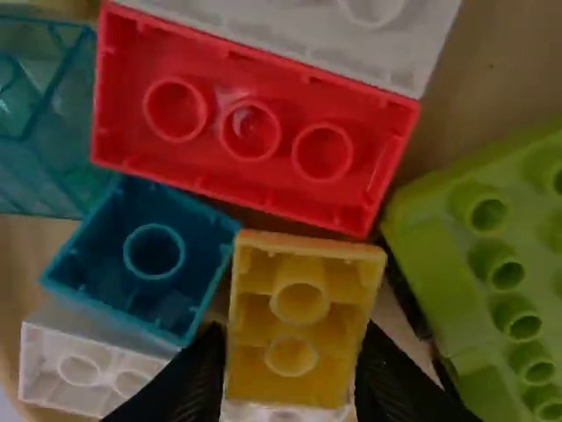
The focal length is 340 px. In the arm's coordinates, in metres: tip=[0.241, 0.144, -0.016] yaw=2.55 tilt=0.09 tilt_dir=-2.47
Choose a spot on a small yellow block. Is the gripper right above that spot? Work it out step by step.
Small yellow block: at (293, 309)
Where the gripper would land: (290, 338)
Gap right in the picture ≈ 0.001 m
Gap up in the picture ≈ 0.015 m
Picture right, in the arm's axes = (cos(yaw), sin(yaw)) = (cos(2.55), sin(2.55)) = (-0.830, 0.558)
Picture up, in the arm's axes = (-sin(yaw), cos(yaw)) = (-0.558, -0.830)
Move = gap right · picture right + gap up · picture up = 0.001 · (-0.830, 0.558) + 0.015 · (-0.558, -0.830) = (-0.009, -0.012) m
Goal = tip + move = (0.241, 0.144) + (-0.009, -0.012) = (0.232, 0.132) m
Length of the move = √((-0.009)² + (-0.012)²) = 0.015 m
Lined up (within 0.02 m)? 0.015 < 0.02, so yes
